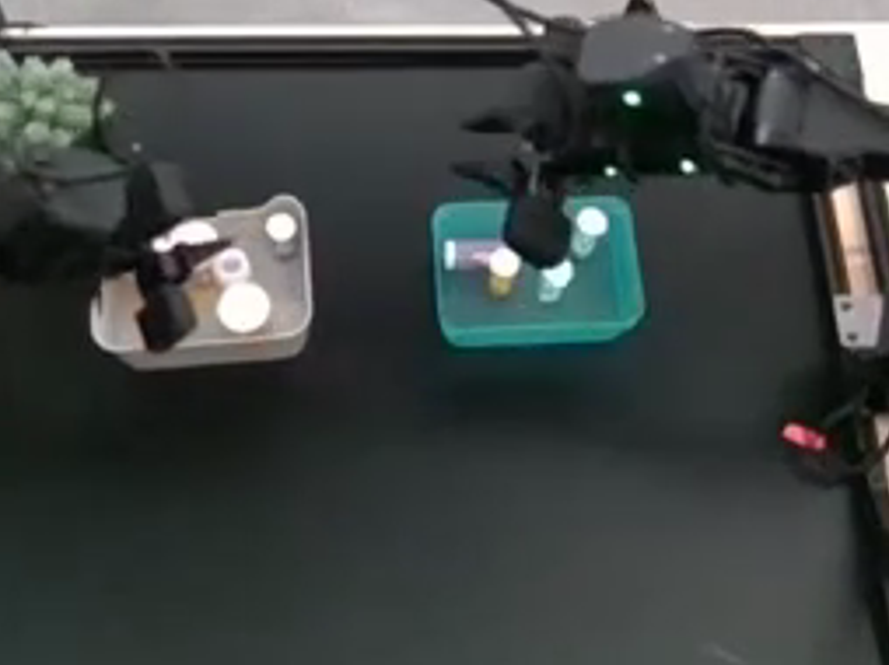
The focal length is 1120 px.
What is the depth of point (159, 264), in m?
0.84
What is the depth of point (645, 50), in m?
0.71
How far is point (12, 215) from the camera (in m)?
0.74
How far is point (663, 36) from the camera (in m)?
0.70
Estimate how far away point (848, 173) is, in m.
0.71
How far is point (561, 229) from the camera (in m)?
0.81
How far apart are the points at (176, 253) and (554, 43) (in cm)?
32.9
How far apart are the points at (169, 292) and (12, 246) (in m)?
0.13
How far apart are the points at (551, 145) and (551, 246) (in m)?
0.08
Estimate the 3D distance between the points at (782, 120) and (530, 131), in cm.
16.1
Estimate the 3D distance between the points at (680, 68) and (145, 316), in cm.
42.5
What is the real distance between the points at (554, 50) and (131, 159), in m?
0.32
